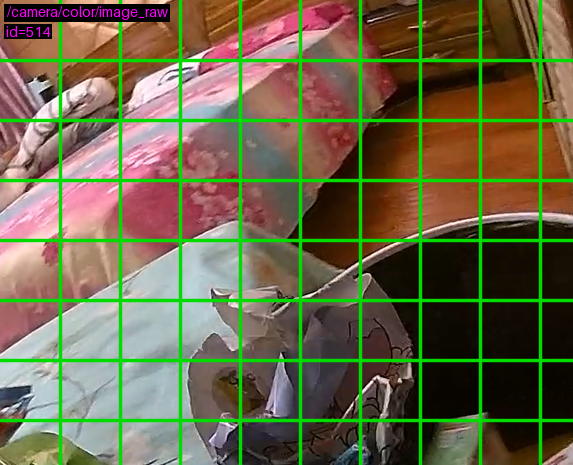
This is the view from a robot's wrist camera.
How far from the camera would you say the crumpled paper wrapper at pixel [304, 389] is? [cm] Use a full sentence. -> By my estimate, the crumpled paper wrapper at pixel [304, 389] is 11.1 cm from the camera.
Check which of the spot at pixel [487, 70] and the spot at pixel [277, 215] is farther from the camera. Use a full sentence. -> From the camera's viewpoint, the farther of the spot at pixel [487, 70] and the spot at pixel [277, 215] is the spot at pixel [487, 70].
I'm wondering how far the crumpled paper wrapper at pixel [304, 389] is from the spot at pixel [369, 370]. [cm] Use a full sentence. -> The spot at pixel [369, 370] and the crumpled paper wrapper at pixel [304, 389] sit about 1.7 cm from each other.
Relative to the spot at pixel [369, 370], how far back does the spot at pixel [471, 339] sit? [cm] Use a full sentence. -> The offset in depth of the spot at pixel [471, 339] relative to the spot at pixel [369, 370] is 12.2 cm.
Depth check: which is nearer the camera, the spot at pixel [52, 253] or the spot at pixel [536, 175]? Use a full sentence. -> In the depth comparison of the spot at pixel [52, 253] and the spot at pixel [536, 175], the closer one is the spot at pixel [52, 253].
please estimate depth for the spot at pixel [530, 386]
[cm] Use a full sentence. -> The camera sees the spot at pixel [530, 386] at a depth of 23.2 cm.
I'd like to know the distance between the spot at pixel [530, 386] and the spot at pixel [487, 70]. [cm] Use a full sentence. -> The 3D distance between the spot at pixel [530, 386] and the spot at pixel [487, 70] comes to 195.4 cm.
